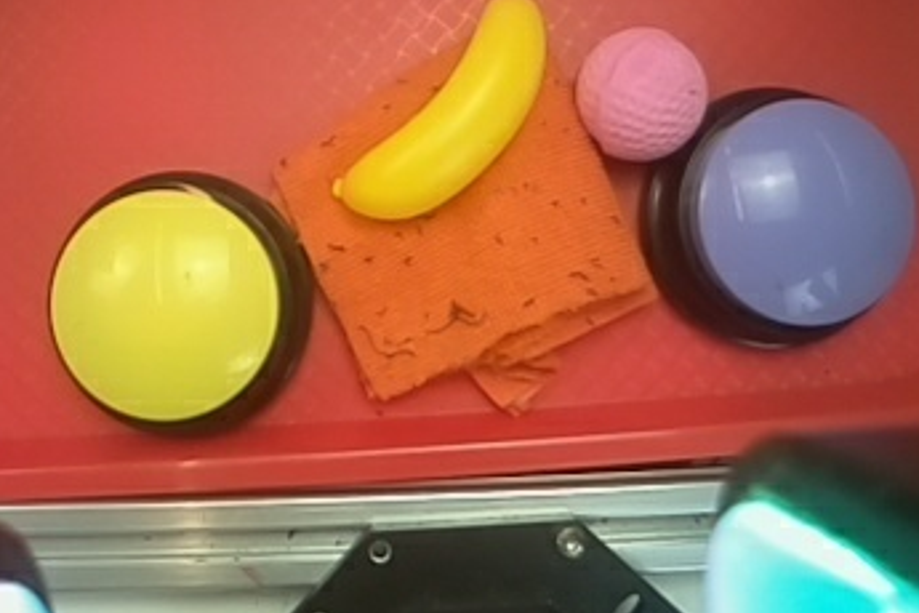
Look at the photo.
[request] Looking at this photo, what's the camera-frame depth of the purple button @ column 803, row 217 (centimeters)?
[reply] 27 centimeters from the camera.
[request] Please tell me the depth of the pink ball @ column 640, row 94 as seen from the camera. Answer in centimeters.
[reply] Approximately 27 centimeters.
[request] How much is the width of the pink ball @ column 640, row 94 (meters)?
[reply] roughly 0.04 meters
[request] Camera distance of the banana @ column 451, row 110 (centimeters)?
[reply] The camera is 27 centimeters from the banana @ column 451, row 110.
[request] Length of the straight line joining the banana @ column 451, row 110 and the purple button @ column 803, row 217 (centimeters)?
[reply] It's about 11 centimeters.
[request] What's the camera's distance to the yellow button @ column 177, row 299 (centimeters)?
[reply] Depth: 26 centimeters.
